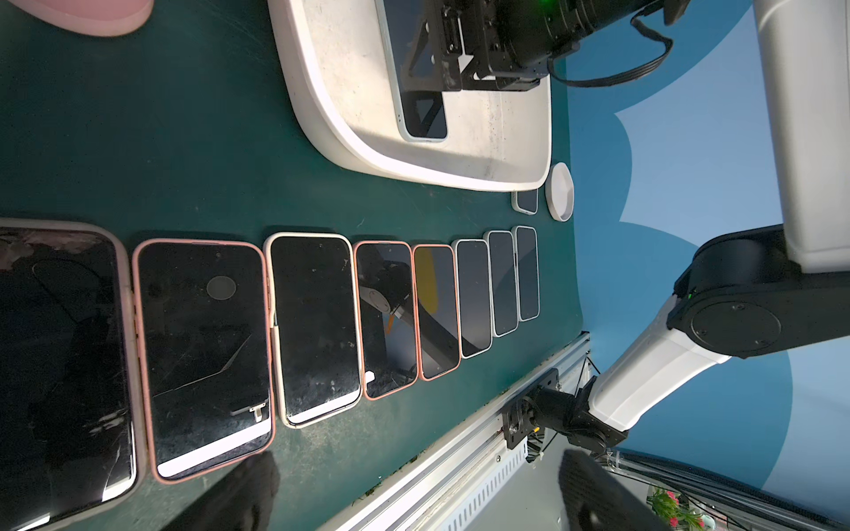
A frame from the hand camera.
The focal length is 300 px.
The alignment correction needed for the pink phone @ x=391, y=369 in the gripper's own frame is 1.2 inches left and 5.2 inches down.
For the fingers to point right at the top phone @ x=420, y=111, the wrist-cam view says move up.
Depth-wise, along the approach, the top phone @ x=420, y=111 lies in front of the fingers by 12.4 inches.
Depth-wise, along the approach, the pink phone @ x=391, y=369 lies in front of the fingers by 7.1 inches.
